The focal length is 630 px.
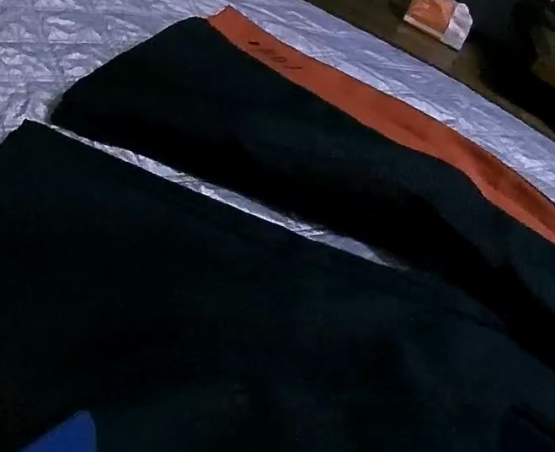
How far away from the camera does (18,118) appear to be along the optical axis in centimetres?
32.8

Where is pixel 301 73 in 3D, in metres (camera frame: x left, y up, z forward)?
(-0.019, 0.119, 0.490)

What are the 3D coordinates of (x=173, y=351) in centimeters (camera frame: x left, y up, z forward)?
(4.1, -4.8, 24.3)

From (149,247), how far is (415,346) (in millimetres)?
133

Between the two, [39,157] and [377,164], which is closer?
[39,157]

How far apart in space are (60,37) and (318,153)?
197 millimetres

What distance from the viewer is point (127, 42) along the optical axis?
1.420ft

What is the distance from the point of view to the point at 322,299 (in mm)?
295

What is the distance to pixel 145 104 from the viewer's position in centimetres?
35.4

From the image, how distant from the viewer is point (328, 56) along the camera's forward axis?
0.538 m

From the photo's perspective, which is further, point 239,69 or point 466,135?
point 466,135

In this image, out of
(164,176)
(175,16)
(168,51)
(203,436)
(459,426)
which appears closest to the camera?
(203,436)

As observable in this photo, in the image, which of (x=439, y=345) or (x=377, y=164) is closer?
(x=439, y=345)

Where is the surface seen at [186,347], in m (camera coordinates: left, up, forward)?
(0.036, -0.048, 0.246)

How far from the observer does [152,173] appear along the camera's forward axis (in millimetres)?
322

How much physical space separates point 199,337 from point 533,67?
941 mm

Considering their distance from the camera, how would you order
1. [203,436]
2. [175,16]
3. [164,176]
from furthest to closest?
[175,16] → [164,176] → [203,436]

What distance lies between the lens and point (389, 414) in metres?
0.262

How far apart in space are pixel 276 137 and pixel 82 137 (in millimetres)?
111

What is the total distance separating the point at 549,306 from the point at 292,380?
0.186 meters

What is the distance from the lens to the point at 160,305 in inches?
10.15

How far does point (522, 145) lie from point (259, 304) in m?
0.409

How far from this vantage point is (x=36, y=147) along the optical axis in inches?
11.84
